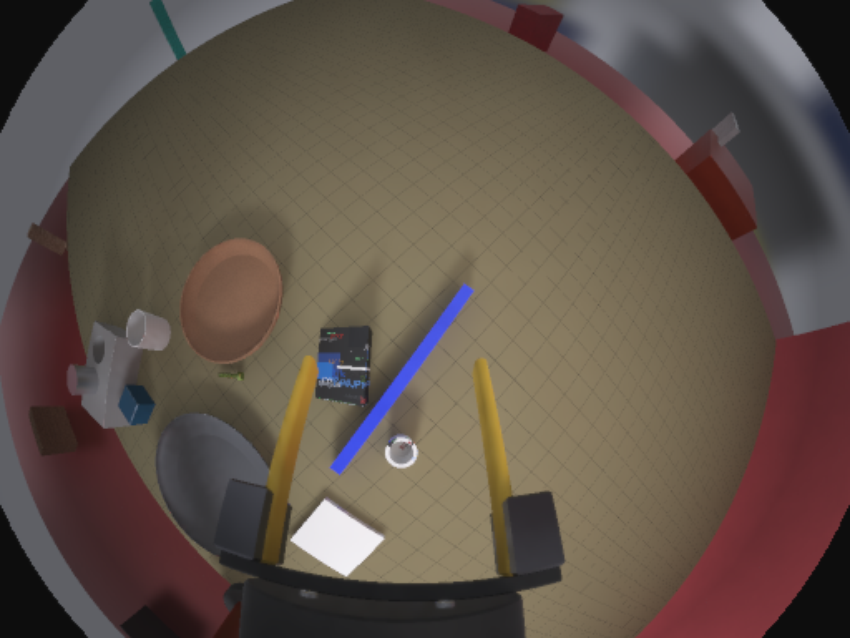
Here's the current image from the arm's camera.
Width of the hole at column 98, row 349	3.7 cm
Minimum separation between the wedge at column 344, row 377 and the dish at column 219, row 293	4.7 cm
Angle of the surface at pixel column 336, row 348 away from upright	56 deg
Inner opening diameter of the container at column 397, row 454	2.3 cm
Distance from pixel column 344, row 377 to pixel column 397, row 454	9.5 cm
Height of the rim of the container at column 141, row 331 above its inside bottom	4.4 cm
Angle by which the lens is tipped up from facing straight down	13 deg
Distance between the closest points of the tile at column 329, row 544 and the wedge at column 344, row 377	10.9 cm
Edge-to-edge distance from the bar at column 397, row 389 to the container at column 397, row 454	1.9 cm
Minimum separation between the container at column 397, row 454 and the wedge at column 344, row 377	4.1 cm
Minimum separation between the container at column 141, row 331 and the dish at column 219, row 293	4.0 cm
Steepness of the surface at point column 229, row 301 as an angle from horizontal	0 deg
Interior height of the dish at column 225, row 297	1.8 cm
